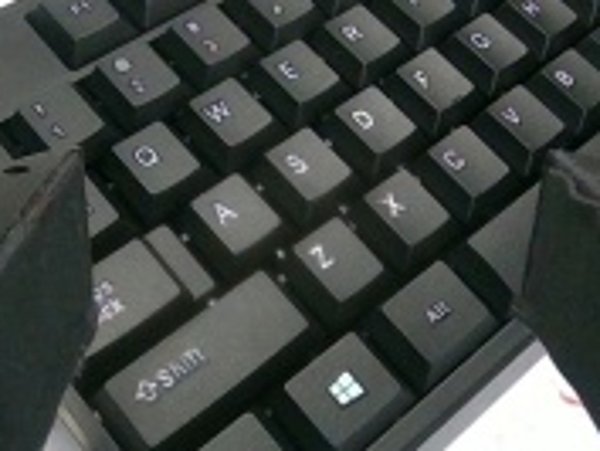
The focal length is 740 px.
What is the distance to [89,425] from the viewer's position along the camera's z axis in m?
0.121

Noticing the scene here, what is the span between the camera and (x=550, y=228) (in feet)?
0.337

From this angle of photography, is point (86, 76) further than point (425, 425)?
Yes

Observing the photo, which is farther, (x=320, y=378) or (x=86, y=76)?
(x=86, y=76)

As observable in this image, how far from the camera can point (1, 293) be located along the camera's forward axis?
7.7 centimetres

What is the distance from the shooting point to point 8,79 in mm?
152

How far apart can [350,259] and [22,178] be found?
6.5cm

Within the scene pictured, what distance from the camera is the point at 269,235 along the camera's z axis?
0.461ft

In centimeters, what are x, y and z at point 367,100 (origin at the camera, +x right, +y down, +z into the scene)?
(1.4, -2.6, 15.9)

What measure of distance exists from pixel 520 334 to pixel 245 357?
0.176 feet

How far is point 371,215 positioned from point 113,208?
0.164 ft

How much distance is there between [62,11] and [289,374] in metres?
0.092

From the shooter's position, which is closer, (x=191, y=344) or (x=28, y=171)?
(x=28, y=171)

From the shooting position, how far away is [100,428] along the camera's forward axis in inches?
4.76

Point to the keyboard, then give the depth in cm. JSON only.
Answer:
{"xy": [357, 120], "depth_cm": 15.6}

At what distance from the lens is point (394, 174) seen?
151 mm

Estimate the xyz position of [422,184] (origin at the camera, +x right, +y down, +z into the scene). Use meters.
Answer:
(0.025, -0.008, 0.158)

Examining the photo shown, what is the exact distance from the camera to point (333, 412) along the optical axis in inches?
4.94
